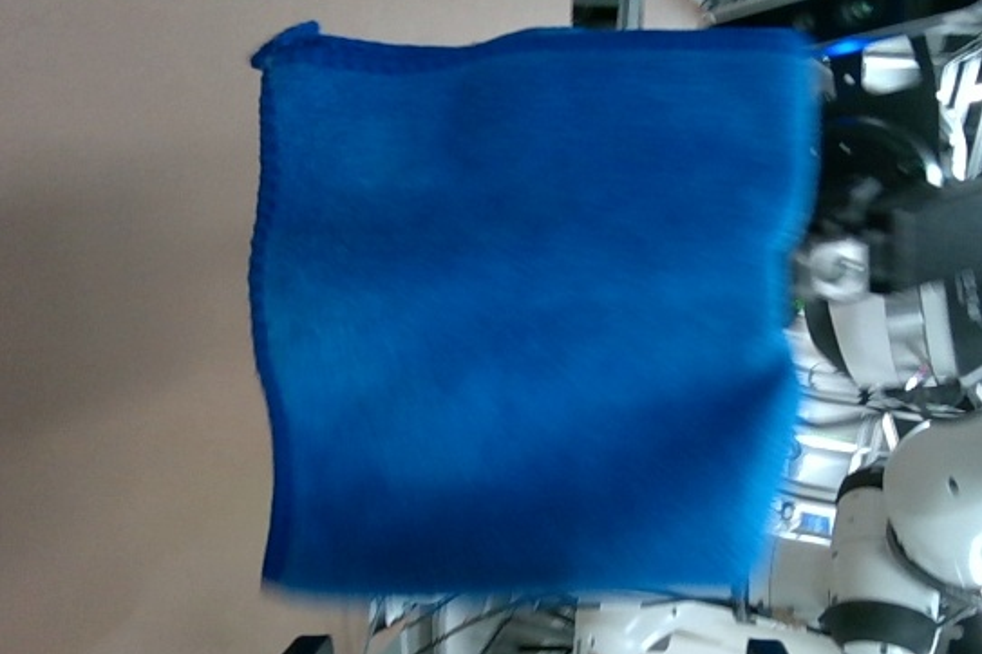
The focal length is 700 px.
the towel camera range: 5.0 in
